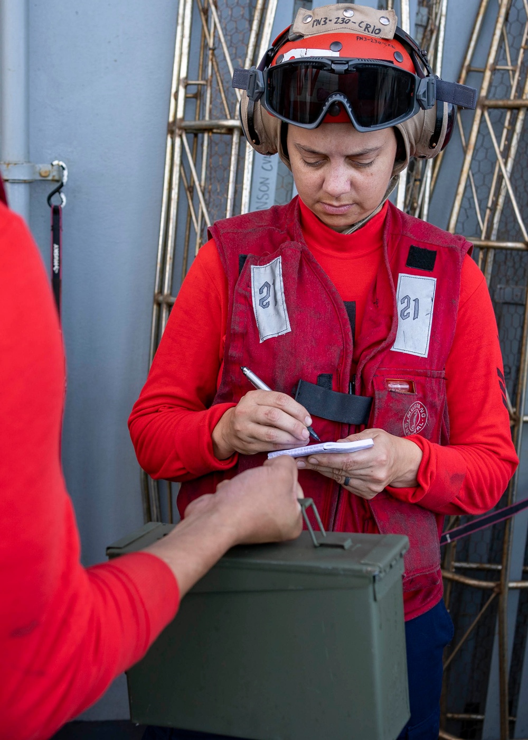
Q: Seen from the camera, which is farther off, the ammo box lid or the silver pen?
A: The silver pen sits farther back.
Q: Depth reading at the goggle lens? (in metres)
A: Somewhere near 1.29 metres.
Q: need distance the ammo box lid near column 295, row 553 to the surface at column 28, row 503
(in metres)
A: The distance is about 0.30 metres.
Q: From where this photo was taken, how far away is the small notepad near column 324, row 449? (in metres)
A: I'd estimate 1.26 metres.
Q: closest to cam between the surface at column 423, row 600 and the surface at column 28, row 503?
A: The nearer one is the surface at column 28, row 503.
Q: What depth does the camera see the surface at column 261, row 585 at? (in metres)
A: 1.09 metres, roughly.
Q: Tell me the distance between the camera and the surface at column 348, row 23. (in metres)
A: Somewhere near 1.30 metres.
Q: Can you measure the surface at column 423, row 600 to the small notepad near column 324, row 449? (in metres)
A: I'd say 0.26 metres.
